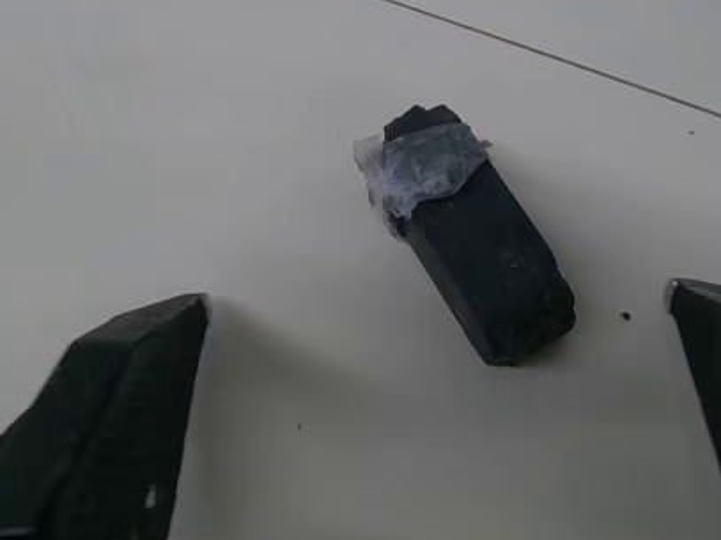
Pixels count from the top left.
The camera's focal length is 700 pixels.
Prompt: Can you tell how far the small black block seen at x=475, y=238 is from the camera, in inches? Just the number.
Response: 4.0

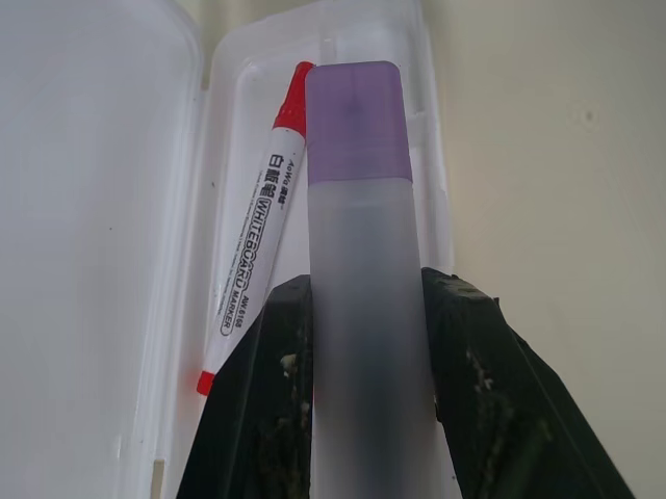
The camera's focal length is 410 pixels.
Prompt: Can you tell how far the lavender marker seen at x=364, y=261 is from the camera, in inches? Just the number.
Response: 3.4

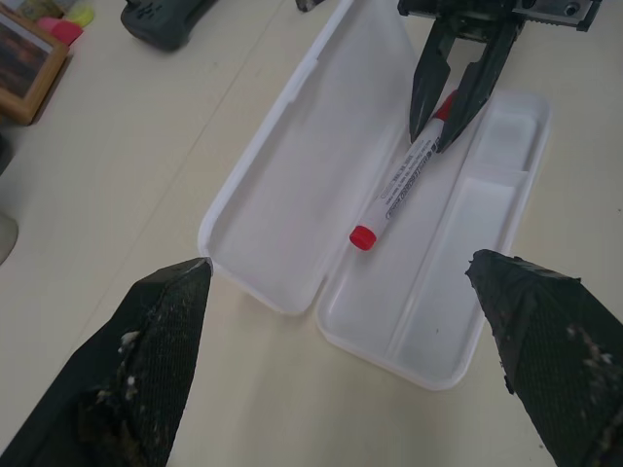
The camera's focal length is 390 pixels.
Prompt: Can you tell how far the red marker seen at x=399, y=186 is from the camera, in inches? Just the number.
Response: 9.0

